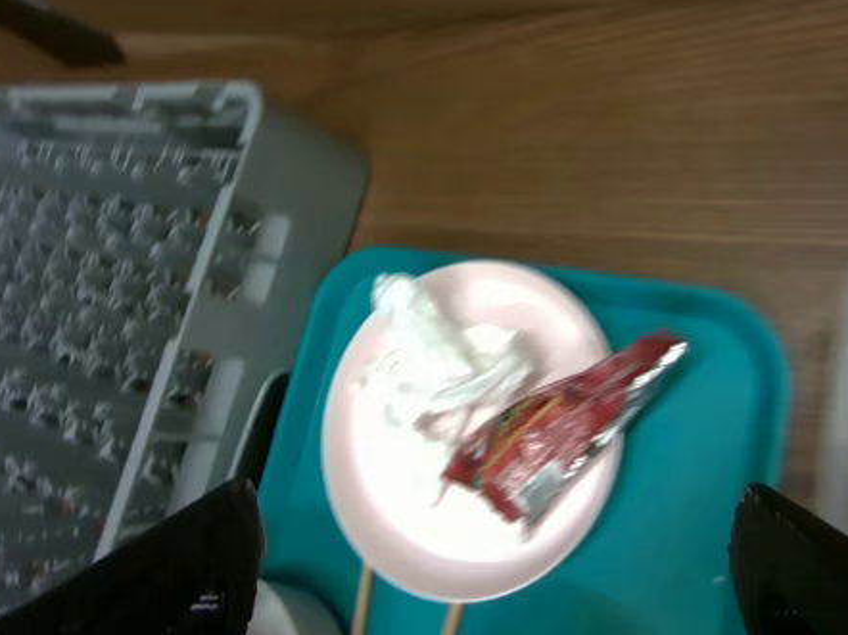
- Figure out the distance from the fingertips to the white plate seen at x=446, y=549.
- 10.9 inches.
- how far should the hand go to the side and up or down to be in front of the teal tray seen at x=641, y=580
- Right 2.9 inches and down 7.5 inches.
- Which way is the shiny red wrapper from the fingertips, left or right, and how far?
- Right 0.5 inches.
